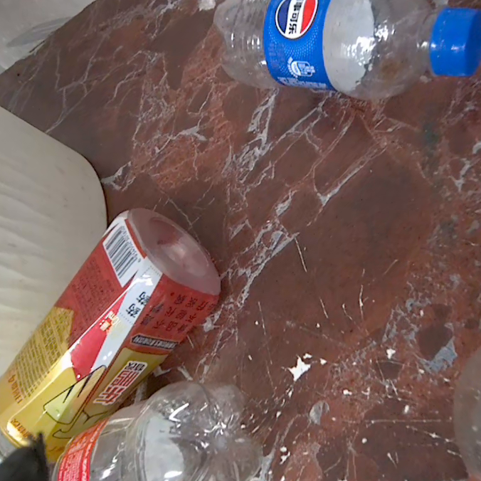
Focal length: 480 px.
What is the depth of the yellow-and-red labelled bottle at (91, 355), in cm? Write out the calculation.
Real size ≈ 6.5 cm
Opposite edges: (42, 321), (136, 387)
Size in the image = √((136 - 42)² + (387 - 321)²) = 115 px
Distance from the camera = focal length × real size / size in the image = 480 × 6.5 / 115 = 27.1 cm
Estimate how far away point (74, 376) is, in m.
0.267
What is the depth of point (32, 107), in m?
0.507
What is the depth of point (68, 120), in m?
0.461
